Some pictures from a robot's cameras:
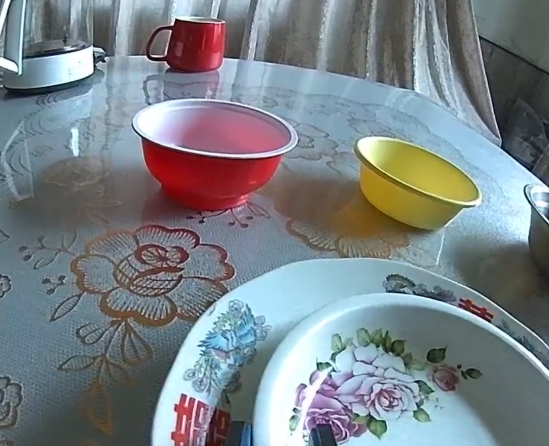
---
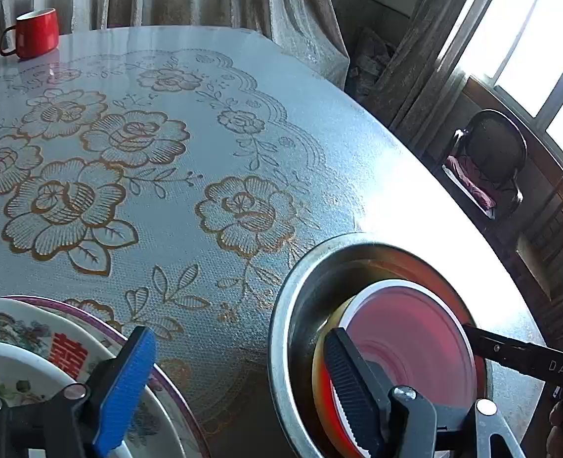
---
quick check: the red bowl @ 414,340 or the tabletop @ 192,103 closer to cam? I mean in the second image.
Between the red bowl @ 414,340 and the tabletop @ 192,103, the one more in the foreground is the red bowl.
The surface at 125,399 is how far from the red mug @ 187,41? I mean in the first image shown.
Straight-line distance, the red mug @ 187,41 to the surface at 125,399: 57.3 centimeters.
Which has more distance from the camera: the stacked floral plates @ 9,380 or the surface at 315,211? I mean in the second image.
Between the surface at 315,211 and the stacked floral plates @ 9,380, the one lying at greater depth is the surface at 315,211.
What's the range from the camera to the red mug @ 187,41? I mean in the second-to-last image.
The scene depth at the red mug @ 187,41 is 59.4 centimeters.
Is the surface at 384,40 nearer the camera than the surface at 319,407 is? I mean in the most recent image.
nope
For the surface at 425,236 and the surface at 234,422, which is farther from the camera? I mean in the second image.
Of the surface at 425,236 and the surface at 234,422, the camera is farther from the surface at 425,236.
